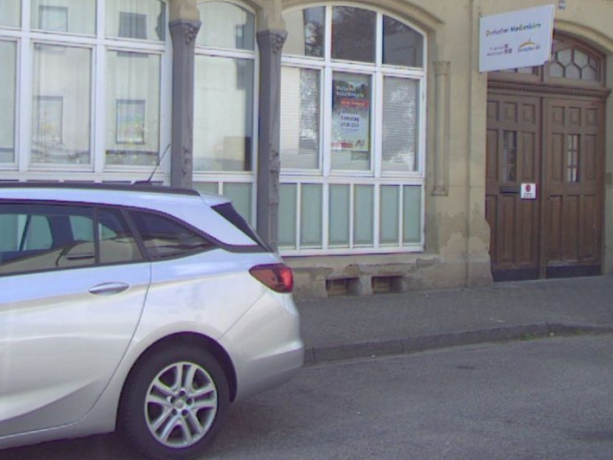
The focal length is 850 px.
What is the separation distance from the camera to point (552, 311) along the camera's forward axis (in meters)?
9.54

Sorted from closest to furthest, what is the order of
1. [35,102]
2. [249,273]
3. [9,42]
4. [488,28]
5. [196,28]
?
[249,273]
[9,42]
[35,102]
[196,28]
[488,28]

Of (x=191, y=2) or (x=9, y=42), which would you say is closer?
(x=9, y=42)

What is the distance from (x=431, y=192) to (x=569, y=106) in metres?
3.20

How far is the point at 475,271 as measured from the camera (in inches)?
462

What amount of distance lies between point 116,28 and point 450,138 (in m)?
4.73

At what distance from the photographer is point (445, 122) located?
11.5 m

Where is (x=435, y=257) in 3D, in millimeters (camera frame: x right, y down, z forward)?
(1641, 326, 11400)

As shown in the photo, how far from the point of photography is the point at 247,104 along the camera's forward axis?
32.4ft

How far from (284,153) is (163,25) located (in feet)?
7.14

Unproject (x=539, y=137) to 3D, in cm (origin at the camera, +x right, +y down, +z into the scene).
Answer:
(334, -131, 1280)

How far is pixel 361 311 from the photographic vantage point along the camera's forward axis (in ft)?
29.2

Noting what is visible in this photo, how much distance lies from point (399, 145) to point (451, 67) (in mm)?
1216

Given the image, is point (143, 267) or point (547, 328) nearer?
point (143, 267)

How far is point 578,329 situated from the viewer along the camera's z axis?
9.14 meters

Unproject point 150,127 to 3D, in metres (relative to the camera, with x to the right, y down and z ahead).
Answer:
(-1.80, -1.12, 9.59)

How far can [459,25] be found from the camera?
37.8ft

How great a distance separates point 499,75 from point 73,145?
619 cm

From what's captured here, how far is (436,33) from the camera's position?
11.3 meters

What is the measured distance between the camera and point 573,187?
13.4 m

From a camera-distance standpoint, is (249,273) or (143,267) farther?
(249,273)

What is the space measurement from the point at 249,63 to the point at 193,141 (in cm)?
110

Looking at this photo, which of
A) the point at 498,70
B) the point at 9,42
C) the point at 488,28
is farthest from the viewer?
the point at 498,70
